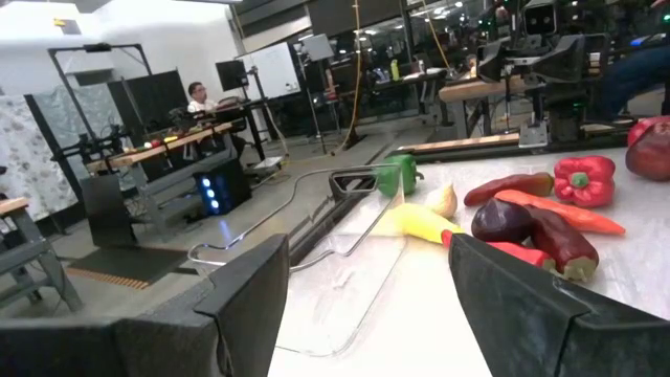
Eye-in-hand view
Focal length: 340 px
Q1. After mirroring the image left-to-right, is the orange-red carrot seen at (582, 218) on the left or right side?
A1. left

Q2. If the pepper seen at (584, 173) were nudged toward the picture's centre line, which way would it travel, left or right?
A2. left

